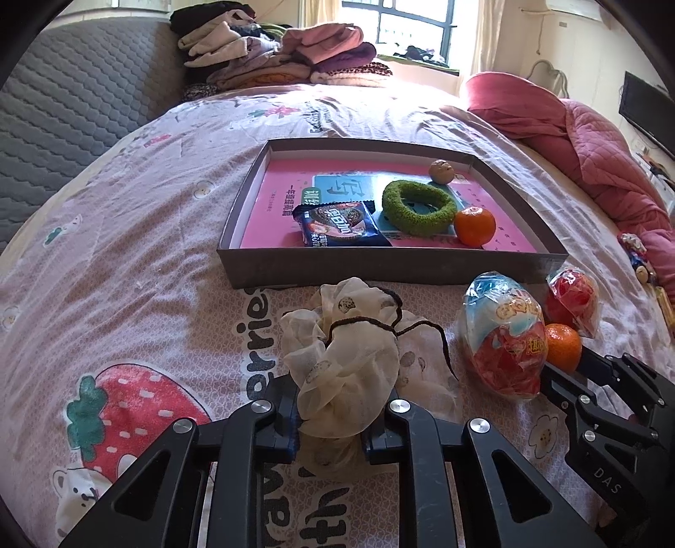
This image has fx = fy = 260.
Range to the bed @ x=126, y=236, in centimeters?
19.4 cm.
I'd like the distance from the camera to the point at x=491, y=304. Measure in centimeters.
I'd estimate 11.2 cm.
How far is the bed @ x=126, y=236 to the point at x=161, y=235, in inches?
I get 1.8 in.
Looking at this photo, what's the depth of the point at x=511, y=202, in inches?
It's 9.9 in away.
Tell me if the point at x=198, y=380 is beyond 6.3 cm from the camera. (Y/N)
Y.
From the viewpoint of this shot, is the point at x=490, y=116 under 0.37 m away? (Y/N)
N.
